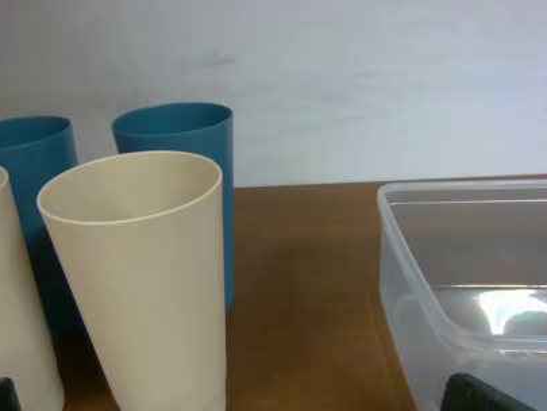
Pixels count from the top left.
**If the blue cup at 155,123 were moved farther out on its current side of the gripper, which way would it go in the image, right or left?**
left

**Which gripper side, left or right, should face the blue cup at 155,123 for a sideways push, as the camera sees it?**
left

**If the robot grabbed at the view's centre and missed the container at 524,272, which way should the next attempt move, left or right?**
right

